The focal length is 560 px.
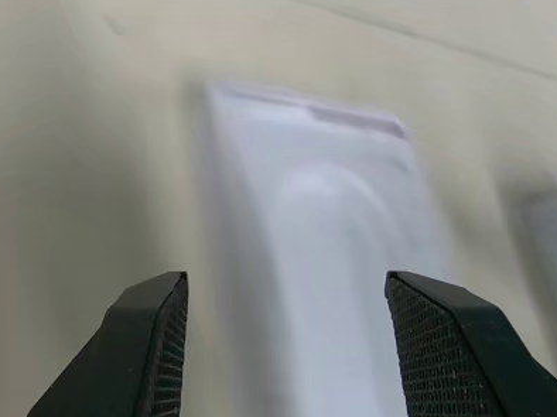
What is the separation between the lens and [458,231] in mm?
264

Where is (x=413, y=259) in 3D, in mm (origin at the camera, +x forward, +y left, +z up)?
(234, -55, -21)

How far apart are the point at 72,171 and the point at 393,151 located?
0.147 m

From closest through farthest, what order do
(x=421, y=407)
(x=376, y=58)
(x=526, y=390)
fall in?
(x=526, y=390) < (x=421, y=407) < (x=376, y=58)

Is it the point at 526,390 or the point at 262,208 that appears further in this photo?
the point at 262,208

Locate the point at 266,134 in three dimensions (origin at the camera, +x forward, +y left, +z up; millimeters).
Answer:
(209, 5, 27)

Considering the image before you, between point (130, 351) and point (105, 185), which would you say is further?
point (105, 185)

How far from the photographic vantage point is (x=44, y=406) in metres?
0.063

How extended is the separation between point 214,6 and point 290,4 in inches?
1.73

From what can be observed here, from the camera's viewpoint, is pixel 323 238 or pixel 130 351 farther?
pixel 323 238

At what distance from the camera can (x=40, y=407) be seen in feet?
0.205

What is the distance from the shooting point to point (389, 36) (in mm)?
293

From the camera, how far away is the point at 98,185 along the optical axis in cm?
16.2

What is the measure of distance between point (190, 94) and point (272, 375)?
9.9cm

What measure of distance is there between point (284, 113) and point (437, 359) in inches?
6.00

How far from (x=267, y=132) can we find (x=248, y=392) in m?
0.095

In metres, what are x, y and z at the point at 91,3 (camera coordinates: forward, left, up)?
(0.186, 0.063, 0.069)

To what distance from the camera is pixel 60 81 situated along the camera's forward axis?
6.60 inches

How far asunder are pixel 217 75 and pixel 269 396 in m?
0.115

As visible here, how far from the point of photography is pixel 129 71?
18.4cm

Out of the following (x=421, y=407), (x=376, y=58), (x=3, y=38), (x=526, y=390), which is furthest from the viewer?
(x=376, y=58)

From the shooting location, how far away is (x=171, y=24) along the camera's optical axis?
0.667ft

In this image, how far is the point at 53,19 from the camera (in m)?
0.175
